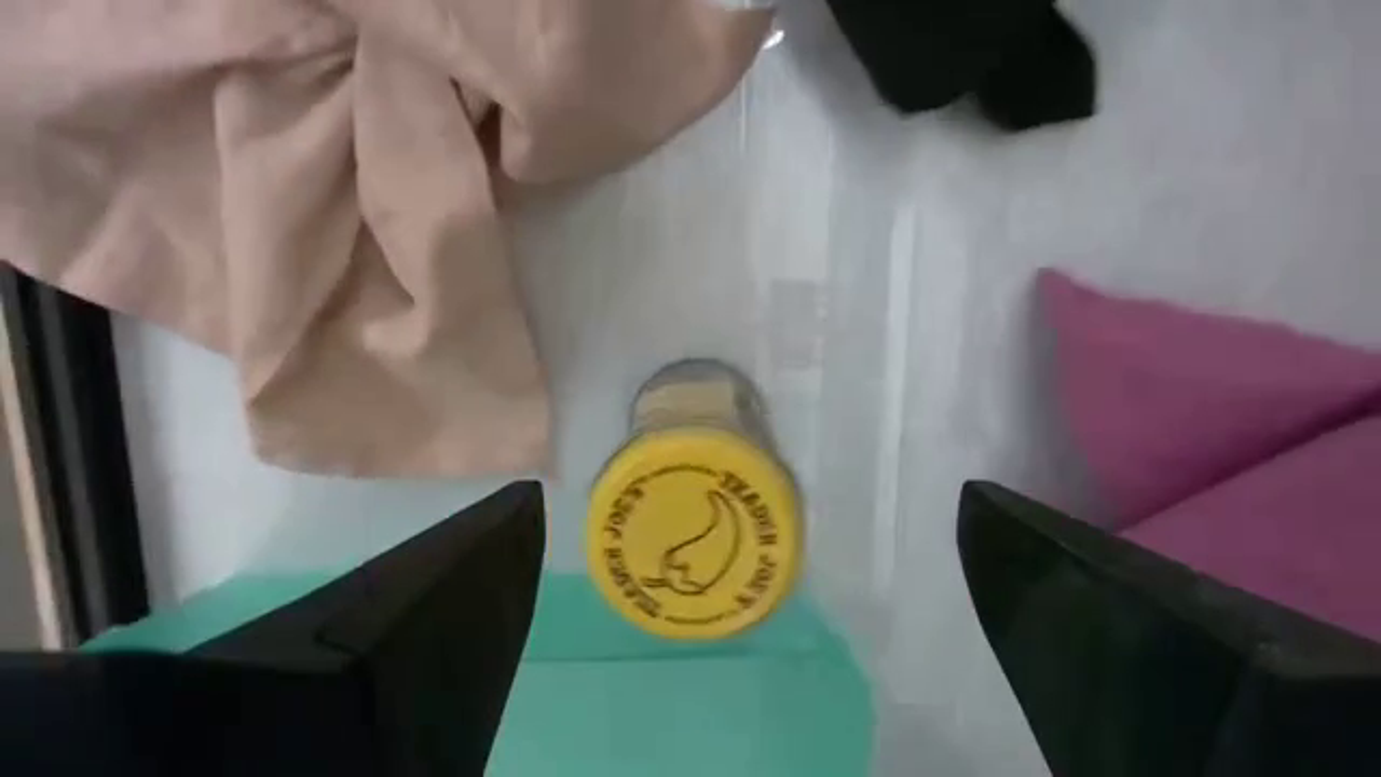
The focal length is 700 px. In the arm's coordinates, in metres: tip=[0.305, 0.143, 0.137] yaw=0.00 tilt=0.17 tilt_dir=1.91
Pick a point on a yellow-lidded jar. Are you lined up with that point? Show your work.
Yellow-lidded jar: pixel (691, 525)
Where the gripper would land: (755, 456)
Error right in the picture: about -0.013 m
Error up in the picture: about -0.016 m
Picture right, in the arm's axes = (cos(yaw), sin(yaw)) = (cos(0.00), sin(0.00)) = (1.000, 0.000)
Picture up, in the arm's axes = (-sin(yaw), cos(yaw)) = (0.000, 1.000)
Move = error right * picture right + error up * picture up = -0.013 * (1.000, 0.000) + (-0.016) * (0.000, 1.000) = (-0.013, -0.016) m
Target = tip + move = (0.305, 0.143) + (-0.013, -0.016) = (0.292, 0.127) m
Distance to move = sqrt((-0.013)^2 + (-0.016)^2) = 0.021 m
Lined up (within 0.02 m)? 0.021 >= 0.02, so no
